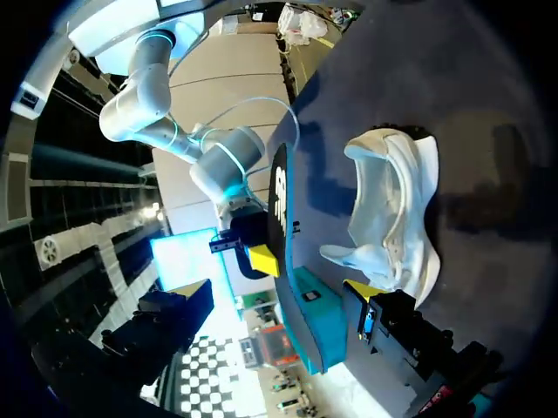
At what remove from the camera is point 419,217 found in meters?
0.171

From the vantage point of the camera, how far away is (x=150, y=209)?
17.171ft

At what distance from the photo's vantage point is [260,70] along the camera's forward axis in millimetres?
1966

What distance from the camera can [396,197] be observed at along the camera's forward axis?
226 millimetres

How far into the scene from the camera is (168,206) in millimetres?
2006

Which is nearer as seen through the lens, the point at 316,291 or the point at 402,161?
the point at 402,161

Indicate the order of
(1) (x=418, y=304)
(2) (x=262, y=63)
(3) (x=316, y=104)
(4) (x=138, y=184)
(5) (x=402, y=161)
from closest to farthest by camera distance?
(5) (x=402, y=161) < (1) (x=418, y=304) < (3) (x=316, y=104) < (2) (x=262, y=63) < (4) (x=138, y=184)

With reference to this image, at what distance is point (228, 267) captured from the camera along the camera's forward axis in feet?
8.050

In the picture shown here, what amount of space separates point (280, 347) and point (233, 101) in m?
3.808

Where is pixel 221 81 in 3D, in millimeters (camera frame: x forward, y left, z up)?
(1859, 721, 1708)

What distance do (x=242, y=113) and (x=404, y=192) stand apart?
2.308 m

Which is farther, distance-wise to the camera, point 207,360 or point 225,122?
point 207,360

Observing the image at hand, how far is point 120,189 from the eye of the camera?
3.897m

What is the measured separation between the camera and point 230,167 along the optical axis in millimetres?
379

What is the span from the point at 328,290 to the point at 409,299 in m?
0.555

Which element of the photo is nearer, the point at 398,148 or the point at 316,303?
the point at 398,148

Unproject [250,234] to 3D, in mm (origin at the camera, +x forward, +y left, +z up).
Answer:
(254, 38, -30)

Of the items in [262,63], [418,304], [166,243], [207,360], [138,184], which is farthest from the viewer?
[138,184]

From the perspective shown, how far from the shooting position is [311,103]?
0.441 meters

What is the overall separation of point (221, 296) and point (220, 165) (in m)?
1.481

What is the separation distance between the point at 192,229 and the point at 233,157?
6.796 ft

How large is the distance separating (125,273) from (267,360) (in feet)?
13.613

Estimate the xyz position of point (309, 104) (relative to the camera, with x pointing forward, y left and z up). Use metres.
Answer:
(0.455, -0.090, 0.312)
